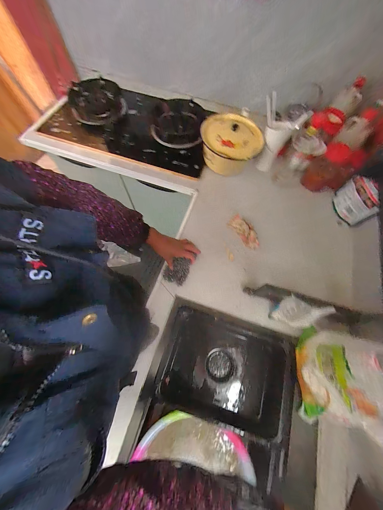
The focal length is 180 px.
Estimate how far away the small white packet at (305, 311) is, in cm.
48.6
